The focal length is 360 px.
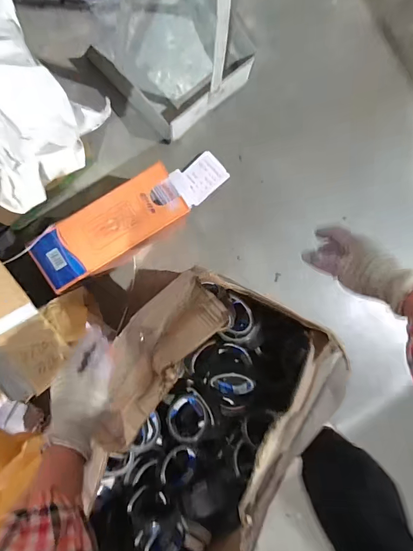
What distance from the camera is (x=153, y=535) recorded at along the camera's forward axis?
22.85 inches

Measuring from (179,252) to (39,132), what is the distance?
1.308 ft

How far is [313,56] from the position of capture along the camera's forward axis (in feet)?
3.083

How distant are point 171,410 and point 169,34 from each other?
0.851 m

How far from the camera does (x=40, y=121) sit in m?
0.546

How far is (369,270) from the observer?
0.417 m

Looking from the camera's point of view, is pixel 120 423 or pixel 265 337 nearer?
pixel 120 423

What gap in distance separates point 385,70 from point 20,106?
32.99 inches

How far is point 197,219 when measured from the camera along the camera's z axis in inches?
34.20

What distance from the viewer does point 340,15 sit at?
91.4cm

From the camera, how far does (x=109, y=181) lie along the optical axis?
0.884 meters

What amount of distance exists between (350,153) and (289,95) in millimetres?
215

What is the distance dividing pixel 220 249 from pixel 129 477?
0.532 meters

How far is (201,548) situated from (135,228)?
2.116 feet

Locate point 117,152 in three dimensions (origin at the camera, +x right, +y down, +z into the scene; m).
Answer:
(-0.213, -0.285, 0.871)

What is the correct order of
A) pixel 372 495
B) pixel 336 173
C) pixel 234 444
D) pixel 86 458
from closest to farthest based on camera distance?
1. pixel 86 458
2. pixel 372 495
3. pixel 234 444
4. pixel 336 173

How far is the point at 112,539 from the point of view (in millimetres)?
609

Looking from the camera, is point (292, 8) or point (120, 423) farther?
point (292, 8)

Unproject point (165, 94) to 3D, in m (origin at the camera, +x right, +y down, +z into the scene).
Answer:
(-0.101, -0.423, 0.893)

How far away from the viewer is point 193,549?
0.642m

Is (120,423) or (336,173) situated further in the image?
(336,173)

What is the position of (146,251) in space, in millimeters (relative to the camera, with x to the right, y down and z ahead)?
(-148, -53, 865)

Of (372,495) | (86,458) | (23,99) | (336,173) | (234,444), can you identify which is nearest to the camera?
(86,458)
